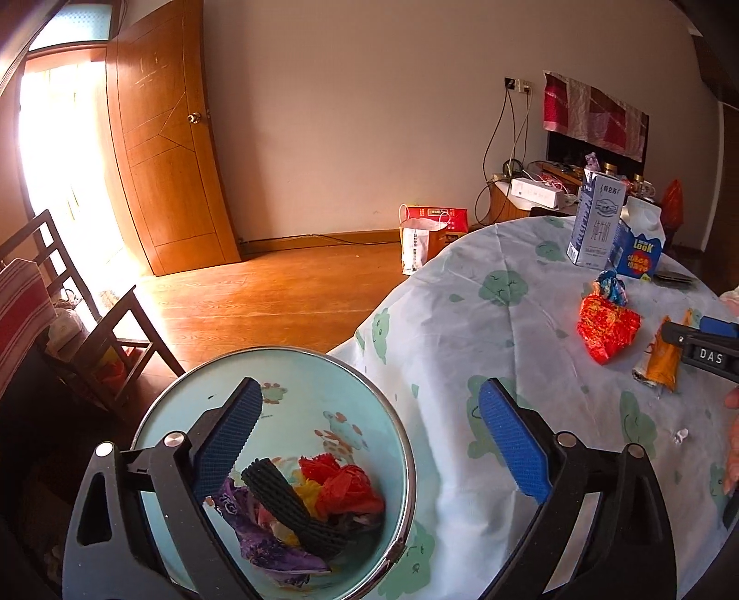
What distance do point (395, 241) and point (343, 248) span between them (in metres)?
0.327

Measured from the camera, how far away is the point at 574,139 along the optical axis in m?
1.162

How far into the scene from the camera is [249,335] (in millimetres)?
1193

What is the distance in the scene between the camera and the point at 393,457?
18.7 centimetres

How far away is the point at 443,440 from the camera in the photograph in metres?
0.158

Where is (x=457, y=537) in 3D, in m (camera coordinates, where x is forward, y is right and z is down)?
(0.108, 0.047, 0.124)

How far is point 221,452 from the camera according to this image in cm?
7.2

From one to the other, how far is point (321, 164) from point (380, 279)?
0.758 m

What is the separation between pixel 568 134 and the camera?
3.679 feet

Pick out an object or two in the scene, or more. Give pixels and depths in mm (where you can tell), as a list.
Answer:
- black foam net (287,503)
- wooden chair (93,323)
- pale blue bin (324,397): 264 mm
- purple wrapper (259,545)

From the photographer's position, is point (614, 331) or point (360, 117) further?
point (360, 117)

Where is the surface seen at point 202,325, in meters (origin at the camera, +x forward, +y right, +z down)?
(1.268, -0.852, 0.112)

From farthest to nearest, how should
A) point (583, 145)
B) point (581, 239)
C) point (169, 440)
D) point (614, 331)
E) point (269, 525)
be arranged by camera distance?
point (583, 145) → point (581, 239) → point (269, 525) → point (614, 331) → point (169, 440)

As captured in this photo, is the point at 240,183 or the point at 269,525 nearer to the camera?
the point at 269,525

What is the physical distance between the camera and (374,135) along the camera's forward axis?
1402 millimetres

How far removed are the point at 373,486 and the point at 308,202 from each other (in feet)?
5.423

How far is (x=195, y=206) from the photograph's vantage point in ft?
4.831

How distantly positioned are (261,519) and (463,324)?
0.277 meters
